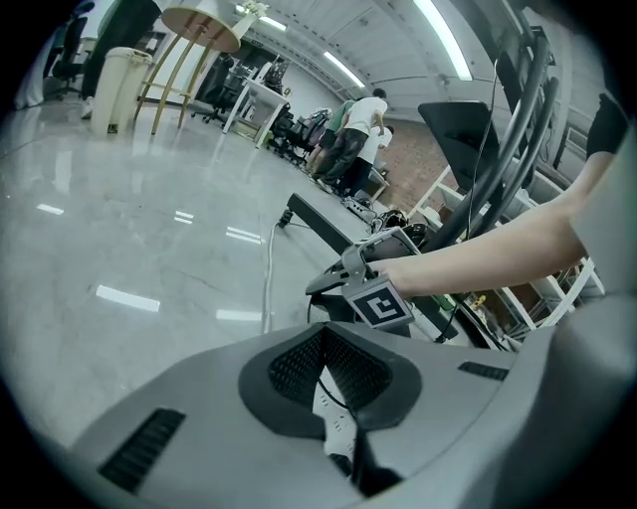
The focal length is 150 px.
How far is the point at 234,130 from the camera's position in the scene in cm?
164.7

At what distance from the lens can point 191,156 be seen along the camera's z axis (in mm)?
442

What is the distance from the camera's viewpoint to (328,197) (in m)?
1.43

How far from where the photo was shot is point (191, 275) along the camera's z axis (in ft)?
0.61

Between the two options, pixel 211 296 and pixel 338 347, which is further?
pixel 211 296

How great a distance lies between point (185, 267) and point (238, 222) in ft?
0.62

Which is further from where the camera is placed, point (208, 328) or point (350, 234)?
point (350, 234)

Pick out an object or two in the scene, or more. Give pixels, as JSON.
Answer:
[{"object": "dark screen panel", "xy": [469, 138]}, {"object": "white cord", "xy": [268, 274]}]

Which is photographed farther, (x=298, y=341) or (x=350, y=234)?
(x=350, y=234)

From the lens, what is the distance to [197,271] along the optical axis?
19.8 centimetres

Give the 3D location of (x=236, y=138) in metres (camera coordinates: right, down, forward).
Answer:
(-0.899, -1.260, 1.271)

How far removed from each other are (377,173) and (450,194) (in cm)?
117.3

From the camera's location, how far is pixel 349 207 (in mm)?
1556

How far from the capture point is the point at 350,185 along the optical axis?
195.1 cm

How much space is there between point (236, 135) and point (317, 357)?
2.34 m

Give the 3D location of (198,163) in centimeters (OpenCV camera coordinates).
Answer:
(-46.6, -35.2, 43.6)

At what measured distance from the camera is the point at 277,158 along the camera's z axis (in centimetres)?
160.9

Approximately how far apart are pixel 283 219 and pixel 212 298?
30.1 centimetres
